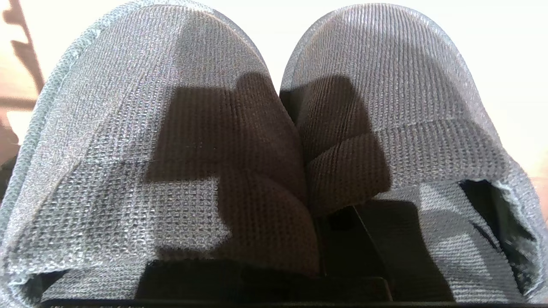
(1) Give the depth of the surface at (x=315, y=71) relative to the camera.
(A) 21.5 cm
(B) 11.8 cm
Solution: B
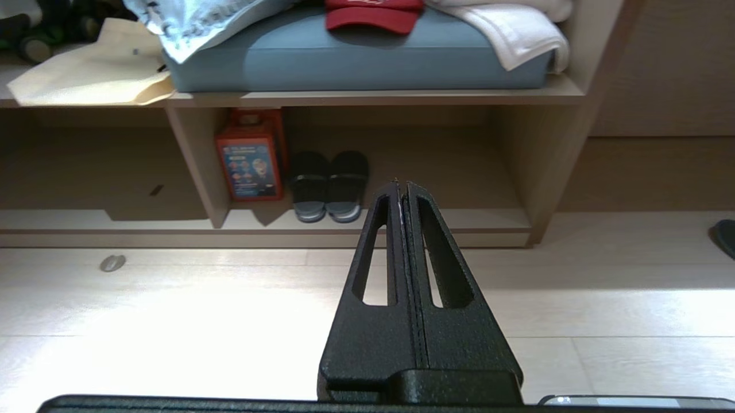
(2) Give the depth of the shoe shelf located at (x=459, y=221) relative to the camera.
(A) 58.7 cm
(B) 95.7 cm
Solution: B
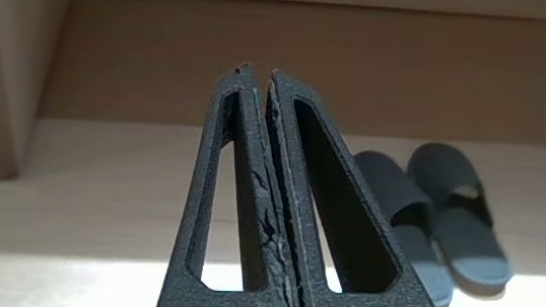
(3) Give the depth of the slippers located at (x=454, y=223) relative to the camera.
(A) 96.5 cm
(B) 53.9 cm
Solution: A
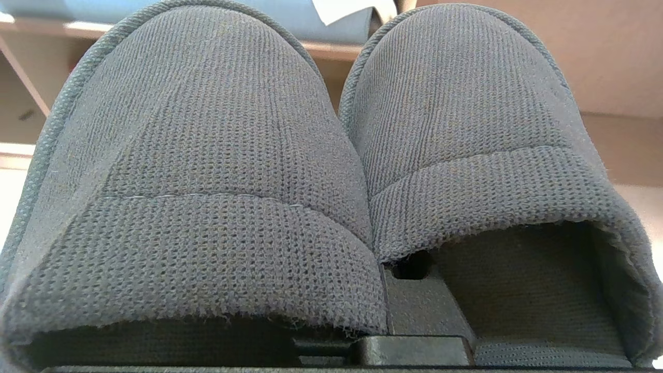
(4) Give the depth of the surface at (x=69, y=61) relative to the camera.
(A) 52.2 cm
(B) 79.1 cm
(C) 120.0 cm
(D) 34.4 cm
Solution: B
